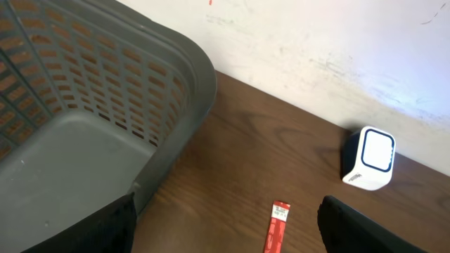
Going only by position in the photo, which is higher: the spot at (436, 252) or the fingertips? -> The fingertips.
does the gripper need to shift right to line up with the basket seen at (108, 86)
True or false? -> False
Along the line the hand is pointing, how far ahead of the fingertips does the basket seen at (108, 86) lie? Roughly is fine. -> Roughly 26 cm.
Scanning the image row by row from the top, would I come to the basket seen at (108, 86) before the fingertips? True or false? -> True.
